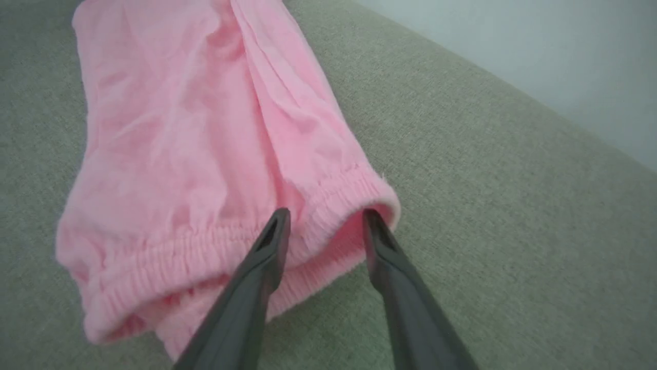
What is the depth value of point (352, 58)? 22.3 cm, roughly.
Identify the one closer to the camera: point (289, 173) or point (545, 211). I'd say point (289, 173).
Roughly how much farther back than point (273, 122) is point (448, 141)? My estimate is 4.0 cm.
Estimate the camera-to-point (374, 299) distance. Somewhere near 12.5 cm.
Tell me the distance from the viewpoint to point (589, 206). Roughly 17.3 cm from the viewpoint.
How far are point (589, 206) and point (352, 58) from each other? They're about 21.5 cm apart.
